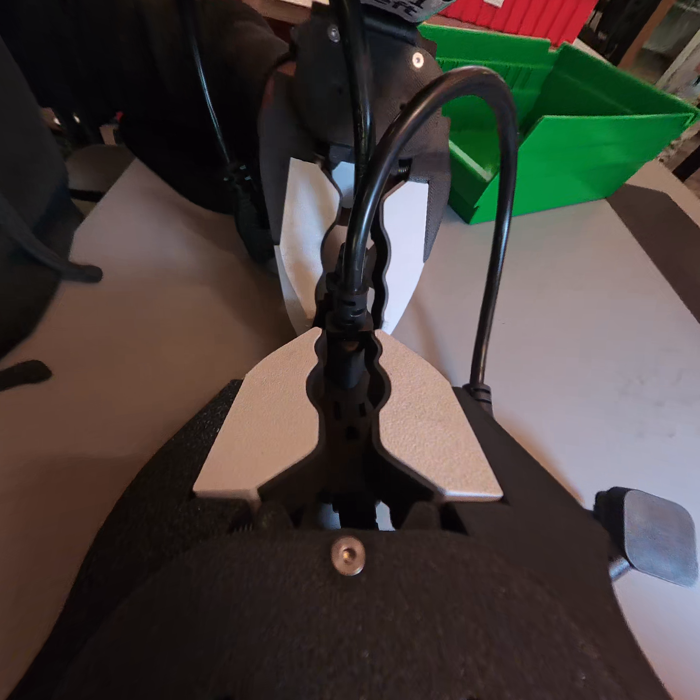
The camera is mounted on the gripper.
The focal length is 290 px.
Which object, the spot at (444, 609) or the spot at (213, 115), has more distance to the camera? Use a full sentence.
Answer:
Depth comparison of the spot at (444, 609) and the spot at (213, 115): the farther is the spot at (213, 115).
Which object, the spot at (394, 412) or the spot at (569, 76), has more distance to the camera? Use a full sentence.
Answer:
Depth comparison of the spot at (394, 412) and the spot at (569, 76): the farther is the spot at (569, 76).
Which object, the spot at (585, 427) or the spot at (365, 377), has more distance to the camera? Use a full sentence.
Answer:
Depth comparison of the spot at (585, 427) and the spot at (365, 377): the farther is the spot at (585, 427).
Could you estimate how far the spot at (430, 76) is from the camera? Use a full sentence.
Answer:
Along the camera's viewing axis, the spot at (430, 76) is 14.1 centimeters out.
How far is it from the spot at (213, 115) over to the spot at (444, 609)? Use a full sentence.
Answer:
The actual distance between the spot at (213, 115) and the spot at (444, 609) is close to 25.9 centimeters.
